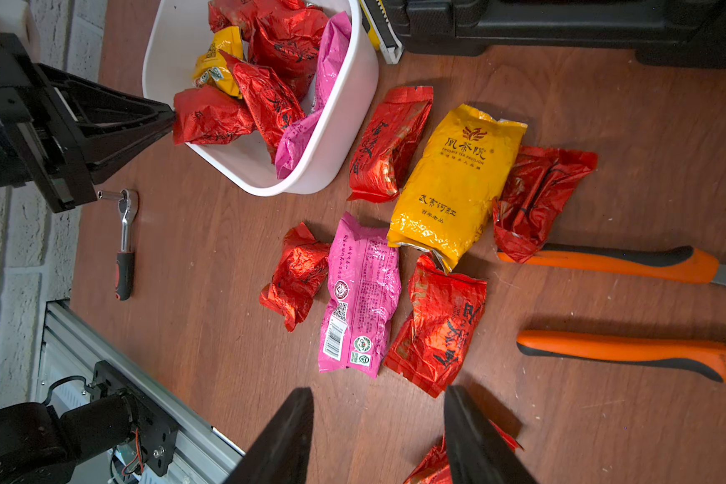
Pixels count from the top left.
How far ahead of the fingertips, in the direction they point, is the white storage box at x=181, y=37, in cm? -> 31 centimetres.
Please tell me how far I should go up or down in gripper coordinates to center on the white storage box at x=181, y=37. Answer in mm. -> Up by 142 millimetres.
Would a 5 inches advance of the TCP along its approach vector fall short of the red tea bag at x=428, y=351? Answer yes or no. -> No.
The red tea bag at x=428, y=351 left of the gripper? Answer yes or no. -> No.
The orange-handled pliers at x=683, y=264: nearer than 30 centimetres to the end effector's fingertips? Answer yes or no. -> Yes.
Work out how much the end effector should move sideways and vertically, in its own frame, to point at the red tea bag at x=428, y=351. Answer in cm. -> Right by 3 centimetres; down by 7 centimetres.
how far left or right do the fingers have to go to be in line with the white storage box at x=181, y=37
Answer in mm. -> Left by 222 millimetres.
